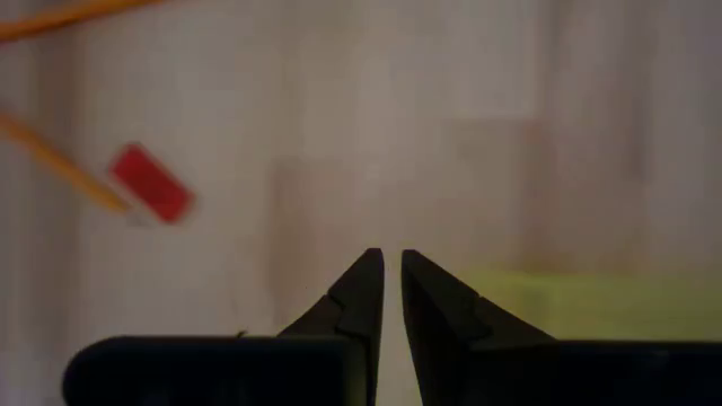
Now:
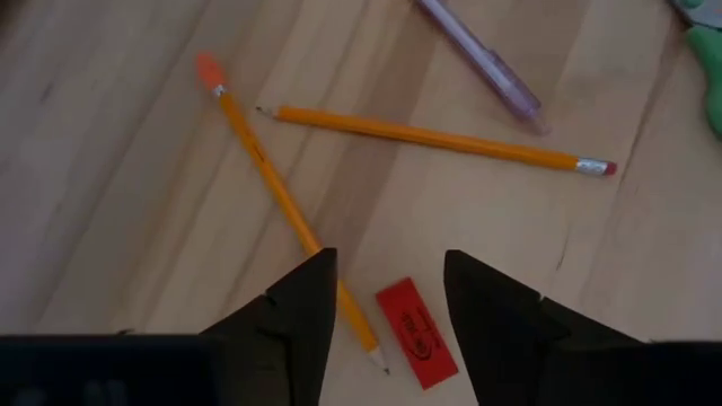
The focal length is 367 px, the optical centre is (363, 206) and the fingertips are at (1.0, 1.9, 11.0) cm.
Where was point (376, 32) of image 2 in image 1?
out of view
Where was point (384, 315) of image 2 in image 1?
[124, 183]
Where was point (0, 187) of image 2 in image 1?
out of view
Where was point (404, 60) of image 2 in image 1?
out of view
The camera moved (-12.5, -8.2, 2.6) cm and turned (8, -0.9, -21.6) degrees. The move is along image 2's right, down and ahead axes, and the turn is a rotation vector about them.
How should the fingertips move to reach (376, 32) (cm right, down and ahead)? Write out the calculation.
Same point in image 1: out of view, so can't triangulate
Depth by eye ≈ 20.0 cm
Right of the camera = (x − centre x) × depth ÷ focal length = (376 − 363) × 20.0 ÷ 367 = 0.7 cm
Down from the camera = (y − centre y) × depth ÷ focal length = (32 − 206) × 20.0 ÷ 367 = -9.5 cm
From the fingertips = (right, down, depth) − fingertips = (0.7, -9.5, 20.0) − (1.0, 1.9, 11.0) = (-0.3, -11.4, 9.0) cm
Between the fingers? no
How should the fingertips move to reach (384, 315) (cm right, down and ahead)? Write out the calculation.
Same point in image 1: (124, 183)
Lens distortion: small
Corrected for the turn = (124, 183) rotated by (-8, 0.9, 21.6) degrees = (151, 150)
Disparity in x = 151 − 384 = -233 px
Pixels from centre = 151 − 363 = -212 px
Depth = (focal length × move right − pixels from centre × move ahead) ÷ disparity = (367 × (-12.5) − (-212) × 2.6) ÷ (-233) = (-4587.5 − (-551.2)) ÷ (-233) = -4036.3 ÷ (-233) = 17.3 cm
Right of the camera = (x − centre x) × depth ÷ focal length = (384 − 363) × 17.3 ÷ 367 = 1.0 cm
Down from the camera = (y − centre y) × depth ÷ focal length = (315 − 206) × 17.3 ÷ 367 = 5.1 cm
From the fingertips = (right, down, depth) − fingertips = (1.0, 5.1, 17.3) − (1.0, 1.9, 11.0) = (0.0, 3.2, 6.3) cm
Between the fingers? no
